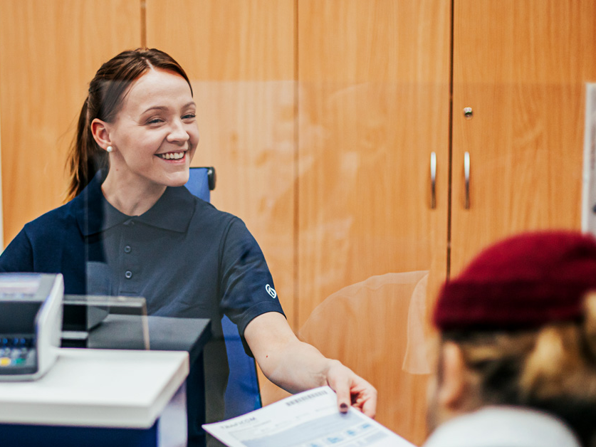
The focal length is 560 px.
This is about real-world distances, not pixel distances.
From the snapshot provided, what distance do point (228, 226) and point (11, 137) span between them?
734 mm

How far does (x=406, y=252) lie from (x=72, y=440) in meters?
1.13

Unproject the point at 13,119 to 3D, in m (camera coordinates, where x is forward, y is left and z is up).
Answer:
(1.69, 0.87, 0.32)

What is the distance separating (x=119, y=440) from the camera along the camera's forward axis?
949mm

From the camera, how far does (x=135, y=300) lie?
1.53 m

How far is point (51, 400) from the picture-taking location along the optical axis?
2.99 ft

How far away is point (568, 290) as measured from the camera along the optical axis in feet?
1.59

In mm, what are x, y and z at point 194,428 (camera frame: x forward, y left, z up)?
(1300, 240, -477)

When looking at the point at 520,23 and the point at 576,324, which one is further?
the point at 520,23

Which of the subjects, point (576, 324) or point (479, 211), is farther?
point (479, 211)

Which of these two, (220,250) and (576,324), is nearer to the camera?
(576,324)

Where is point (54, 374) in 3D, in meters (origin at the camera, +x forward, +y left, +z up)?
(1.05, 0.46, -0.29)

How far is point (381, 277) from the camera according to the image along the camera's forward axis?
178cm

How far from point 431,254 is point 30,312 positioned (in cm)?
117

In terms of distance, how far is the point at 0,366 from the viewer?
0.99 meters

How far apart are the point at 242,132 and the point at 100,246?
533mm

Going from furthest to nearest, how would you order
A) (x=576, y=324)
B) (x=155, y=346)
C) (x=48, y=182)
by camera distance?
(x=48, y=182)
(x=155, y=346)
(x=576, y=324)

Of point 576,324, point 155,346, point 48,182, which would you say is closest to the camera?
point 576,324

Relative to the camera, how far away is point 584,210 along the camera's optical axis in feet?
5.37

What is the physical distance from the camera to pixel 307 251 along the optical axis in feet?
5.86

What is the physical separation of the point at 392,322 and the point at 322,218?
1.31 ft

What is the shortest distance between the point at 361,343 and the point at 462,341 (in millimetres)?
1335

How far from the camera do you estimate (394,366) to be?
183 centimetres
